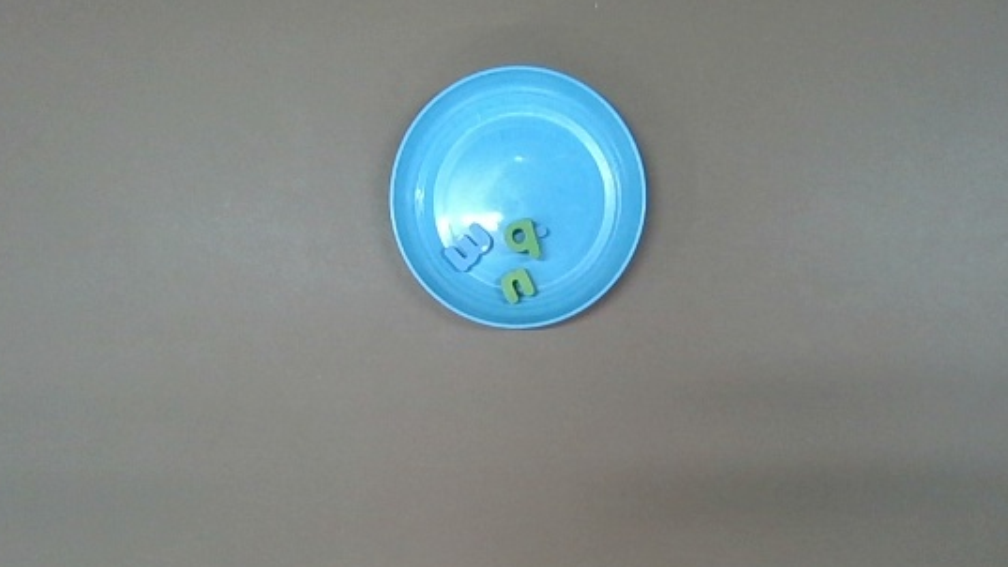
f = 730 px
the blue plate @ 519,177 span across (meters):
0.20
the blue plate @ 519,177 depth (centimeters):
58
